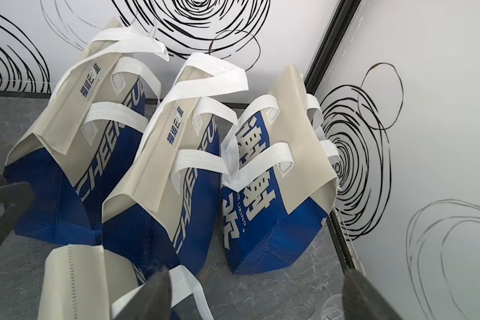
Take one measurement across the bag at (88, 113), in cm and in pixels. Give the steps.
Real size ≈ 31.1 cm
Edge pixels: (38, 239), (123, 27)
Size in pixels = √((123 − 38)² + (239 − 27)²) = 228 px
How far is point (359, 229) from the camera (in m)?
0.551
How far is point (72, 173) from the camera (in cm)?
28.5
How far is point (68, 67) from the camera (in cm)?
59.3
